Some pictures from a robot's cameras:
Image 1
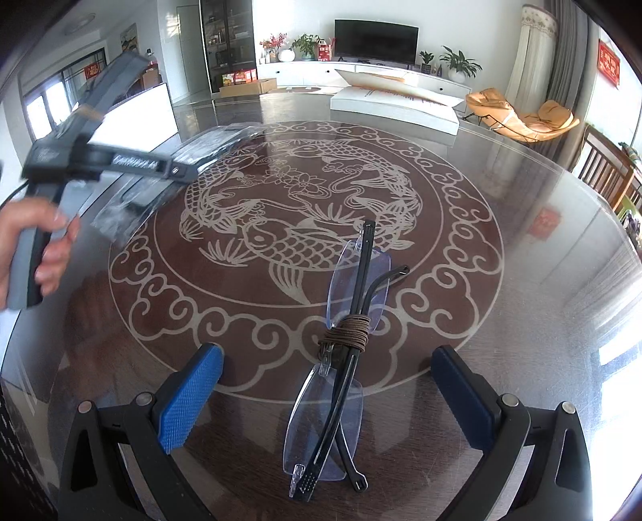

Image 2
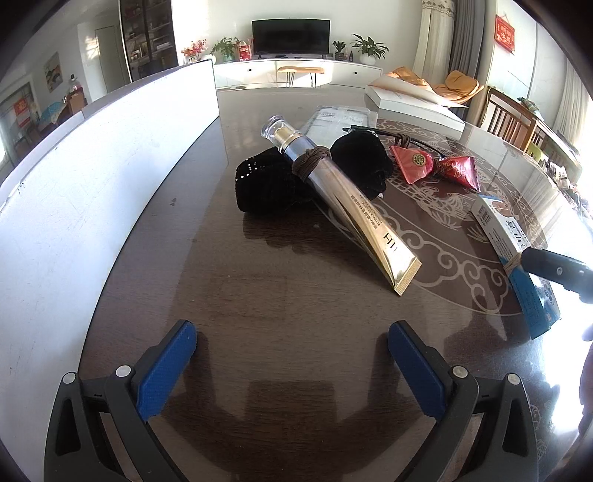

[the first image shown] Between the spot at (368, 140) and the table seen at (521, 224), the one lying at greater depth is the spot at (368, 140).
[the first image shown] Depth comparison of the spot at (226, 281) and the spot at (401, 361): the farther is the spot at (226, 281).
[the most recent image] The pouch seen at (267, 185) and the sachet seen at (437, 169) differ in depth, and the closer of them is the pouch.
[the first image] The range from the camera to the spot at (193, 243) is 7 inches.
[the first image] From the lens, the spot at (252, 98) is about 18 inches away.
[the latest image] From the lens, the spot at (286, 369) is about 4 inches away.
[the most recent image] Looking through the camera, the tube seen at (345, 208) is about 5 inches away.
